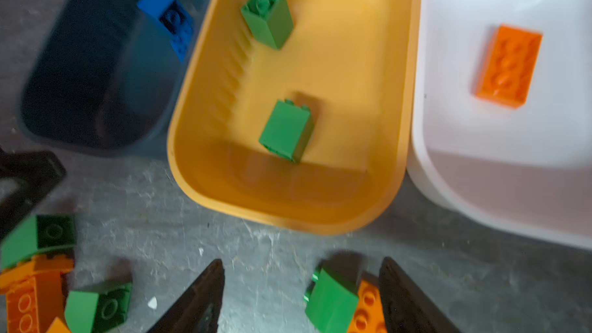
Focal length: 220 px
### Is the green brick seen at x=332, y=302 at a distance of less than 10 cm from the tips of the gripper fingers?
yep

